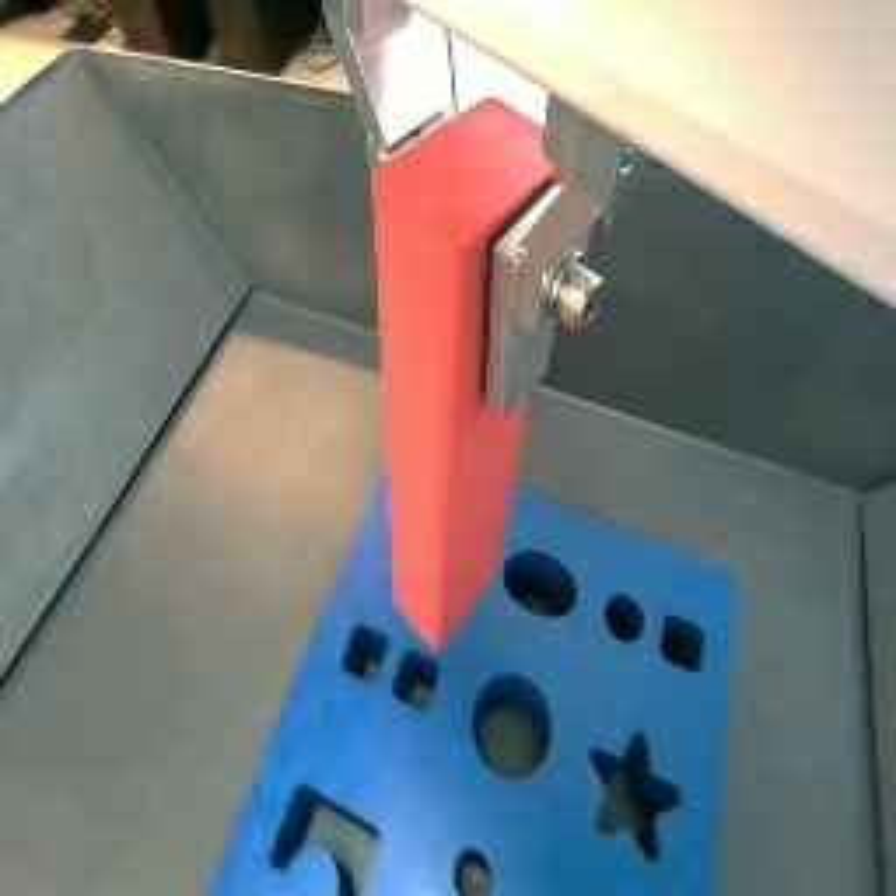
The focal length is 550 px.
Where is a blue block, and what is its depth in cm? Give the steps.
Location: (568, 736)
Edge pixels: (291, 689), (724, 710)
Size in the image = √((724 - 291)² + (710 - 689)²) = 434 px
Real size ≈ 23.8 cm
Distance from the camera = focal length × real size / size in the image = 550 × 23.8 / 434 = 30.2 cm
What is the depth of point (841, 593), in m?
0.368
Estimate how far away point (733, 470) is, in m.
0.416
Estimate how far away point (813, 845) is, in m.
0.304
